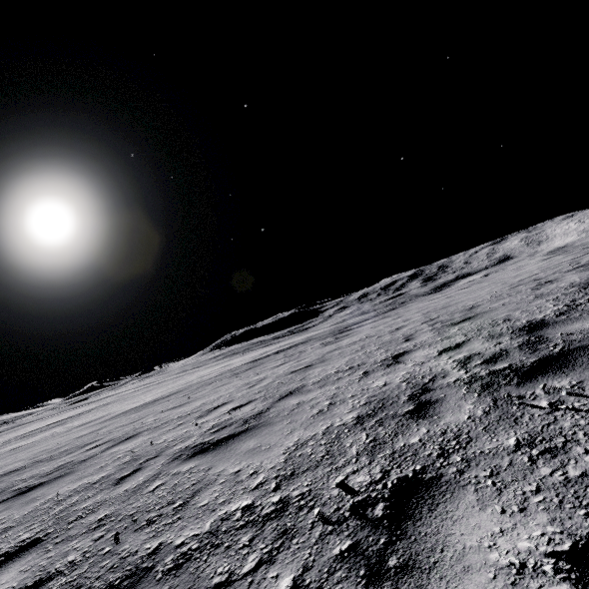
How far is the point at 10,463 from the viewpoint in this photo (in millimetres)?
10286

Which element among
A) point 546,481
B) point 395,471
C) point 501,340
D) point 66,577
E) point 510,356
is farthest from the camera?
point 501,340

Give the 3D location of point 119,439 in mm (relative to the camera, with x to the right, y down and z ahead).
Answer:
(-4131, 3448, 7486)

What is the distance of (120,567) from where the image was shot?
8.06 ft

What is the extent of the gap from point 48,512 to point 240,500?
3297 millimetres

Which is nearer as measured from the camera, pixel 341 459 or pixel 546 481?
pixel 546 481

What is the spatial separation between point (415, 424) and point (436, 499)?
106 cm

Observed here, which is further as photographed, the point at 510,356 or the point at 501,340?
the point at 501,340

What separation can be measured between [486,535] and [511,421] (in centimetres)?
117

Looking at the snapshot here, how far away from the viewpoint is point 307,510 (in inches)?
91.6

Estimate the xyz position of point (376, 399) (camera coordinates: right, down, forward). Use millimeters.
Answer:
(1033, 1334, 3999)

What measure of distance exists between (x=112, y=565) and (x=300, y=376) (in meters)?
5.08

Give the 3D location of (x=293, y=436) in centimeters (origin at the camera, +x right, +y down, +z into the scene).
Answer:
(-2, 170, 378)

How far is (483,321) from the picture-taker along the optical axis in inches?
250

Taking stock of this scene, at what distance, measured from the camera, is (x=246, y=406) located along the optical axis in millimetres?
6222

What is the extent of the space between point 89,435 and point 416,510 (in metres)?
11.5

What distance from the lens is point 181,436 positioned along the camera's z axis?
5.65 metres

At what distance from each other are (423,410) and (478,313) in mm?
5151

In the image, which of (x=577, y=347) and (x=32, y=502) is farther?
(x=32, y=502)

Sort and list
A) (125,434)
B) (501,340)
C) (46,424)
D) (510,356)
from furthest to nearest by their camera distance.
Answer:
(46,424)
(125,434)
(501,340)
(510,356)

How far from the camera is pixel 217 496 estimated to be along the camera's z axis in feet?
9.88

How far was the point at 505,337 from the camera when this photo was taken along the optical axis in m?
4.72

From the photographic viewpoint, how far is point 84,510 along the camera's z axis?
151 inches
